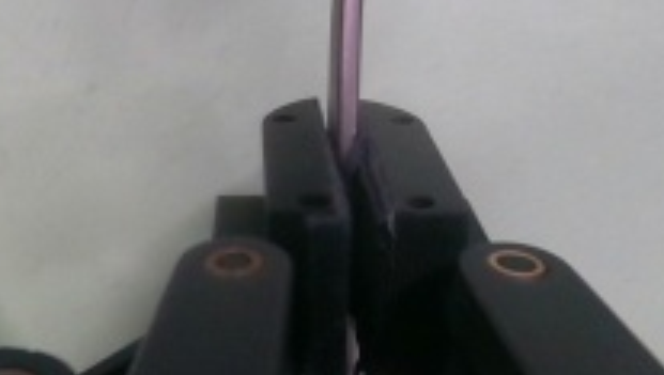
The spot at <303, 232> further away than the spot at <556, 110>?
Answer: no
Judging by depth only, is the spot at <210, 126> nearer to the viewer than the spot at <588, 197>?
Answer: yes
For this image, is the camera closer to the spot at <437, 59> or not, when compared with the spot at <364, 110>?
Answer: no
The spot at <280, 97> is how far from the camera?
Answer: approximately 12.5 cm
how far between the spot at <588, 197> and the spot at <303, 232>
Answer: approximately 8.1 cm
